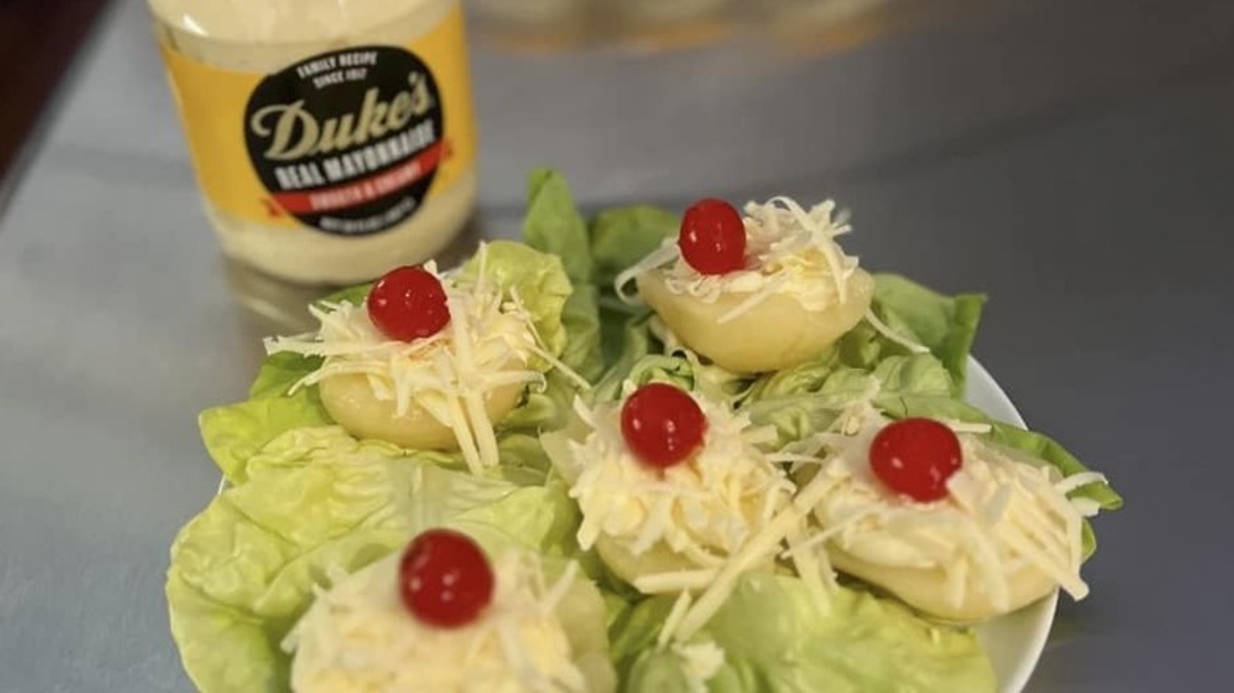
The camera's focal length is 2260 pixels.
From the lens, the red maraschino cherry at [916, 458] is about 52.6 cm away.
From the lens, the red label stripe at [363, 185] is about 67.1 cm away.
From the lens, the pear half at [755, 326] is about 58.6 cm away.
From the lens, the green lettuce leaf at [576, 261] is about 66.0 cm away.
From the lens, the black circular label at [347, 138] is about 65.8 cm away.
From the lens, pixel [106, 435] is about 66.9 cm away.
